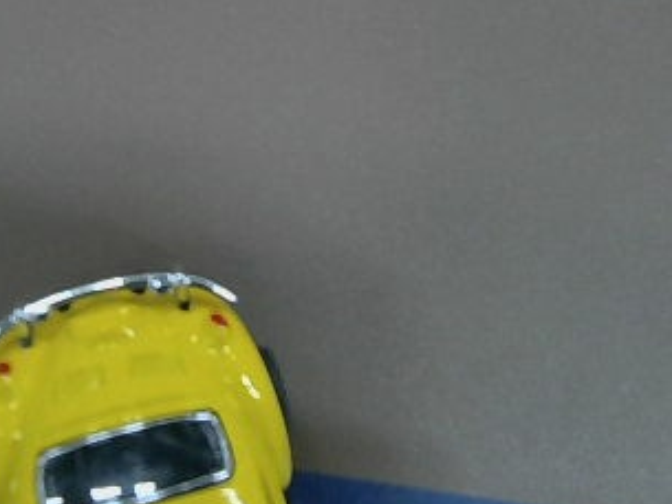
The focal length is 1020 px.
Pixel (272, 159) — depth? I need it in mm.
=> Close to 173 mm.
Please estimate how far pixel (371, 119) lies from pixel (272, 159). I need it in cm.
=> Estimated: 1.9 cm.
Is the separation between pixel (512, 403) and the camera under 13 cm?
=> No
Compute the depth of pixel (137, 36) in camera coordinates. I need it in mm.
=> About 166 mm.
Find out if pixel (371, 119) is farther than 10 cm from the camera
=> Yes
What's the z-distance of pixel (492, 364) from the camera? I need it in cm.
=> About 18.5 cm.
